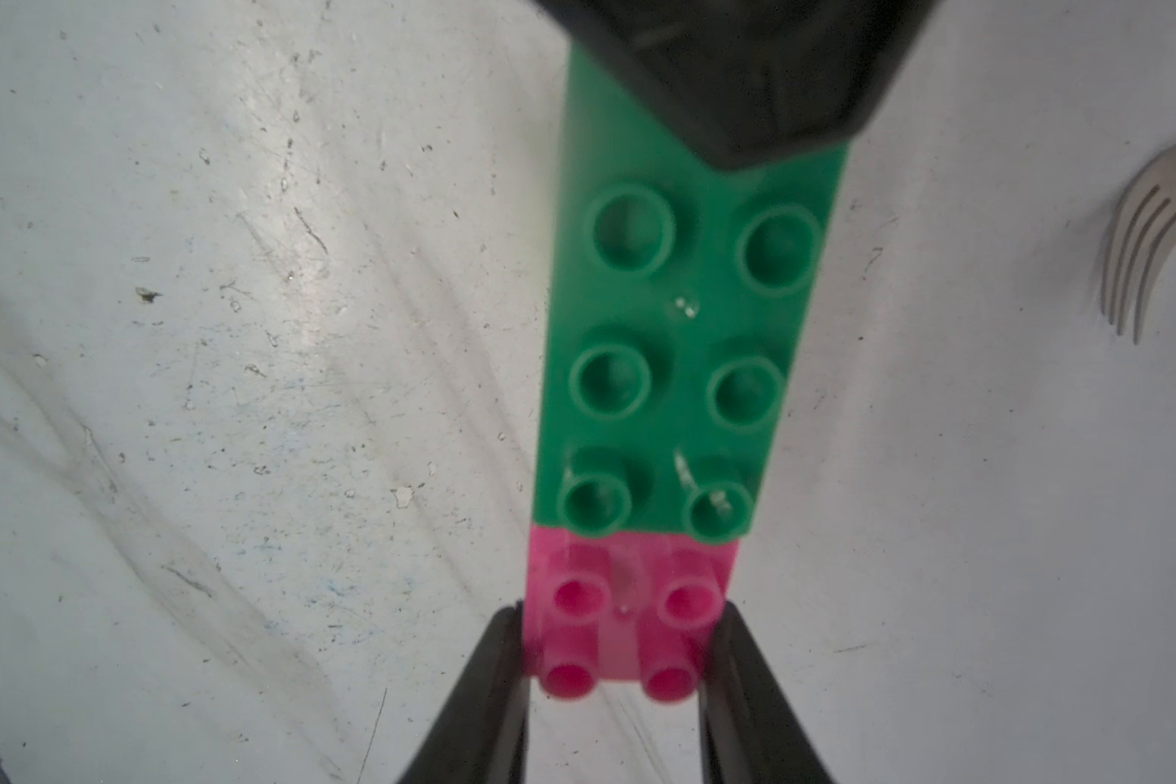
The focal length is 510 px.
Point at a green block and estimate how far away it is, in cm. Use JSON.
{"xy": [689, 246], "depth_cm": 5.8}
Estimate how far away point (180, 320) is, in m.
0.156
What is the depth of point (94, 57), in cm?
13.1
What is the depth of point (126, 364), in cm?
16.0
